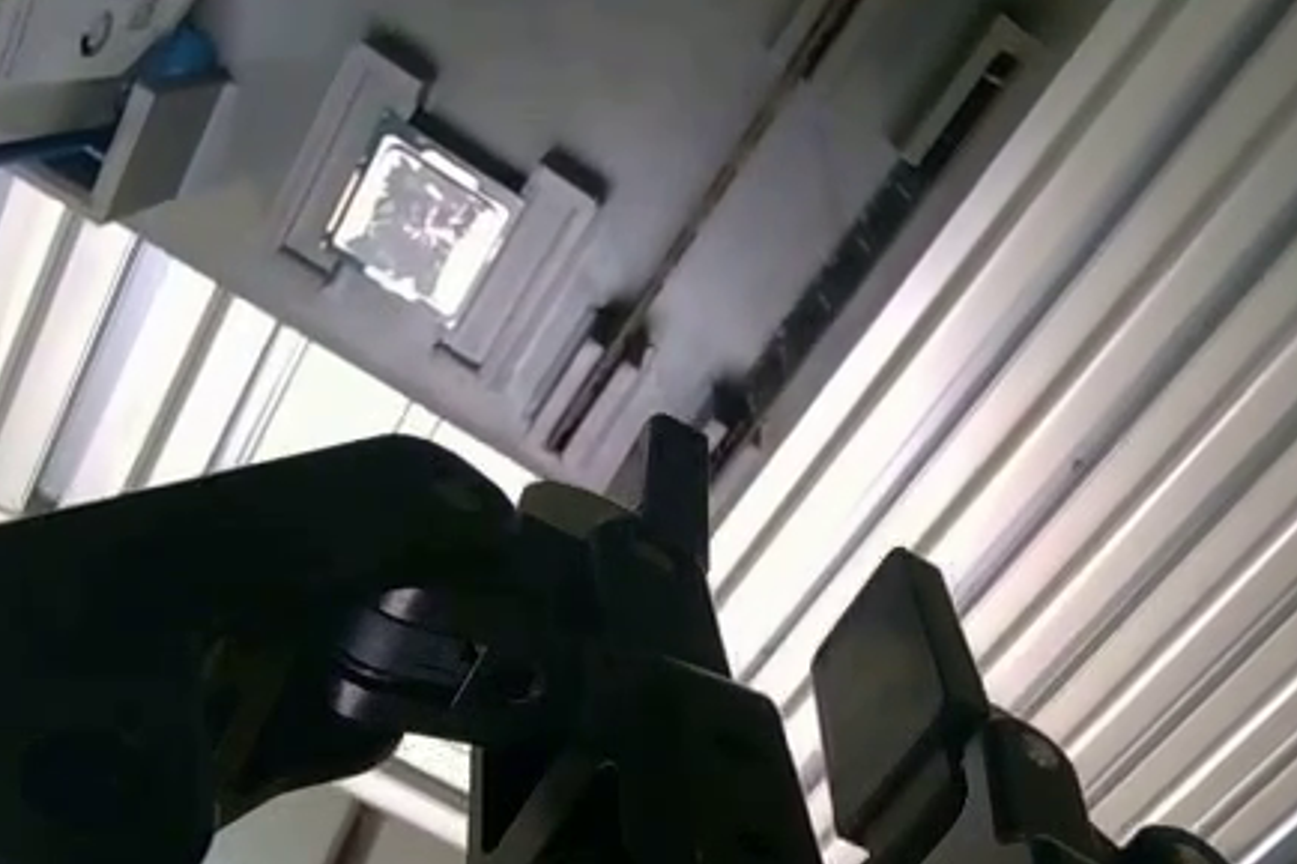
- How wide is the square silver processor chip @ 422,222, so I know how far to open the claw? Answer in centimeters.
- I'd say 3.4 centimeters.
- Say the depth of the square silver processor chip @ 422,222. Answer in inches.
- About 10.9 inches.
